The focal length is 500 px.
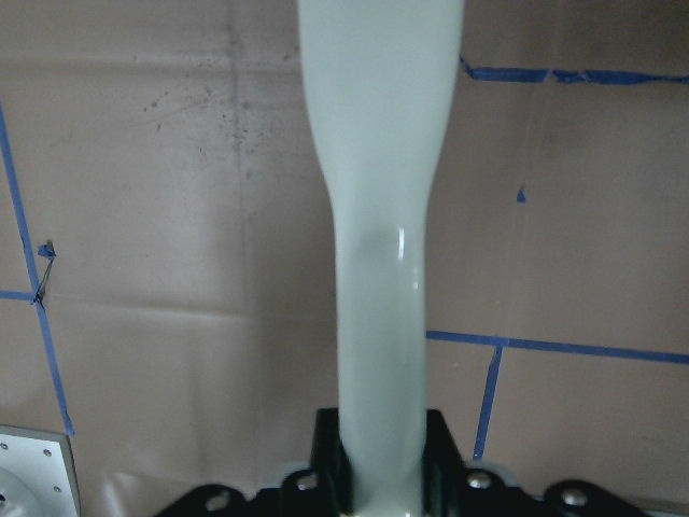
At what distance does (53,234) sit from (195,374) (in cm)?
20.6

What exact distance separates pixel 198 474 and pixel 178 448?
0.139 feet

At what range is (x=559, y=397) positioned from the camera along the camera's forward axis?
493 mm

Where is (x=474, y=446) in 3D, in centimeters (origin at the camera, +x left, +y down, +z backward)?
(-13.5, 19.8, -53.0)

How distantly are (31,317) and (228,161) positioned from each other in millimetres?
304

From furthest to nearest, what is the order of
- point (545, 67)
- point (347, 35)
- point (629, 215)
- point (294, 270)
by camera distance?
point (294, 270) → point (629, 215) → point (545, 67) → point (347, 35)

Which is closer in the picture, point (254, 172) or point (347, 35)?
point (347, 35)

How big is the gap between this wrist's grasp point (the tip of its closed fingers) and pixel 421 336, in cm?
4.2

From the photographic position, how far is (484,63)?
395mm

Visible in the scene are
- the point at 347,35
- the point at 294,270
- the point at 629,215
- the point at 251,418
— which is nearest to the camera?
the point at 347,35

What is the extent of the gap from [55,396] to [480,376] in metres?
0.49

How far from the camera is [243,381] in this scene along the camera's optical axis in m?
0.54

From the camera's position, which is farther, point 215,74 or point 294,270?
point 294,270

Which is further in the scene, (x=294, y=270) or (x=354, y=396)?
(x=294, y=270)

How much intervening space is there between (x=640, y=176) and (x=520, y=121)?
4.26 inches

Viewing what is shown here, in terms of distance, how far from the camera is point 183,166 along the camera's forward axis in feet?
1.52

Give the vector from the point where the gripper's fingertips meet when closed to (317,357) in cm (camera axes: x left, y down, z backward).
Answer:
(4.4, 4.2, -35.7)

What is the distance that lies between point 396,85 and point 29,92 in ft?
1.52

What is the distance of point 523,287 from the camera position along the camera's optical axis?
0.46 m

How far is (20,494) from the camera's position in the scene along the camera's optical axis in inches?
24.78

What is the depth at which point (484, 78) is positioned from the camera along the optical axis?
39.9 cm

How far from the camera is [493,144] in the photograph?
0.42 metres

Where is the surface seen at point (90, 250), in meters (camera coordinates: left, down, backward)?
(0.262, -0.010, -0.510)

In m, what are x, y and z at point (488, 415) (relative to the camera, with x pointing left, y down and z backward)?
(-0.145, 0.159, -0.513)

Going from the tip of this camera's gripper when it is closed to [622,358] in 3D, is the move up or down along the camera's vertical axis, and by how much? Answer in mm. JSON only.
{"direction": "down", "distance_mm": 34}

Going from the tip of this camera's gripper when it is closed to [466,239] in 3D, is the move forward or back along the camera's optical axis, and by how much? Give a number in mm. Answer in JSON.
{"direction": "forward", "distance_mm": 288}

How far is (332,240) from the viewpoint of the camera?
469 millimetres
